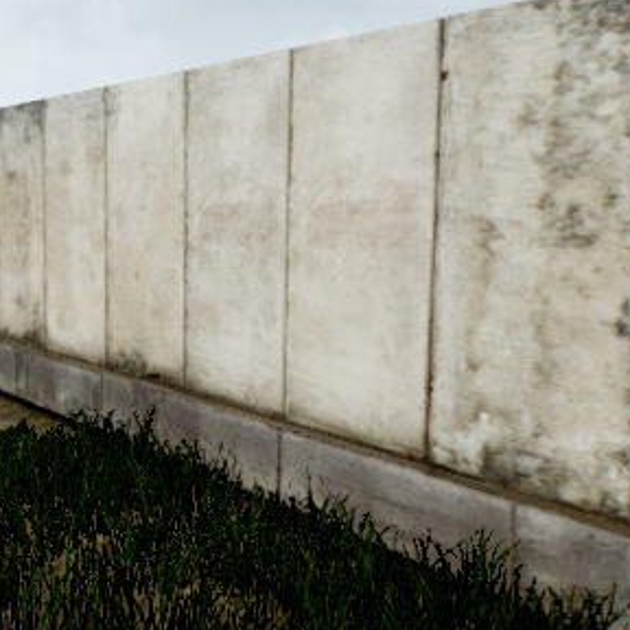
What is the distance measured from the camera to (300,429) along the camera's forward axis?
5696mm

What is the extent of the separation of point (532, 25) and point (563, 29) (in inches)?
7.0

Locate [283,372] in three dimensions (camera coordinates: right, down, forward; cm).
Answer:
(-29, 45, 576)

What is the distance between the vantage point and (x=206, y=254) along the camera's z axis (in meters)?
6.14

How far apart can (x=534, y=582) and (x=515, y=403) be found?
1.01 metres

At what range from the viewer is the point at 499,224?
15.1ft

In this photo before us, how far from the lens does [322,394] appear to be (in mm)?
5547

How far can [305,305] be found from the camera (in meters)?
5.55

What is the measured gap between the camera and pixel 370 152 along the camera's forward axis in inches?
199

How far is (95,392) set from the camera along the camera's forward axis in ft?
24.0

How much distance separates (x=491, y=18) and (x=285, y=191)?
6.16 feet

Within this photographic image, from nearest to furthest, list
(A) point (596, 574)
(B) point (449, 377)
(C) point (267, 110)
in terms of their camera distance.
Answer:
(A) point (596, 574) → (B) point (449, 377) → (C) point (267, 110)

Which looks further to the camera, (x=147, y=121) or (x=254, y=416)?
(x=147, y=121)

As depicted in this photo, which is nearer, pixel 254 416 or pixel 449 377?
pixel 449 377

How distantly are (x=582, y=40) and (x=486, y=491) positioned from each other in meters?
2.74

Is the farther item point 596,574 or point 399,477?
point 399,477

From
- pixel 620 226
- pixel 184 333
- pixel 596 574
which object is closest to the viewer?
pixel 620 226

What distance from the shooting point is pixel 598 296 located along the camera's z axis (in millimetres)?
4330

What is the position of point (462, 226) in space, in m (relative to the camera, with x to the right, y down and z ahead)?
(0.90, -0.58, 4.74)

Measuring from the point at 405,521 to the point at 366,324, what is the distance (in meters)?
1.38

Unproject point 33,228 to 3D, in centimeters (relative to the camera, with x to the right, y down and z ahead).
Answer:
(-336, -104, 784)

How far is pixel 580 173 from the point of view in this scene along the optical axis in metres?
4.30

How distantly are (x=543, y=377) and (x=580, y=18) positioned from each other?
6.75ft
